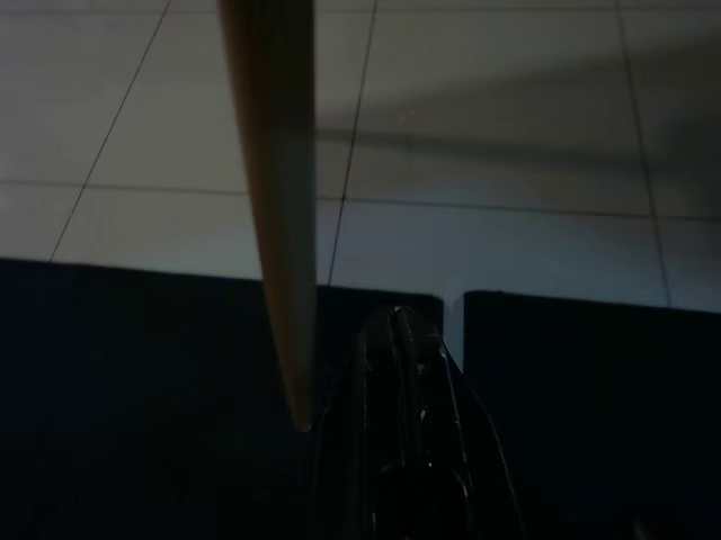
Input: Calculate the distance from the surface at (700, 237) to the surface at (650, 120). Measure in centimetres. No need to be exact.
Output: About 27 centimetres, straight-line.
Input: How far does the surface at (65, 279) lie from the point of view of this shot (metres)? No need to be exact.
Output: 0.90 metres, roughly.
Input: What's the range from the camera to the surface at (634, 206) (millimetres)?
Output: It's roughly 860 millimetres from the lens.
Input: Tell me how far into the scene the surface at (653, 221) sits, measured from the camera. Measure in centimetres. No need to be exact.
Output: Approximately 85 centimetres.
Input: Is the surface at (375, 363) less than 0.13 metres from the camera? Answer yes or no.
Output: yes
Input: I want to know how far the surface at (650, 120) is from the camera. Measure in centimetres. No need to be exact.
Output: About 92 centimetres.
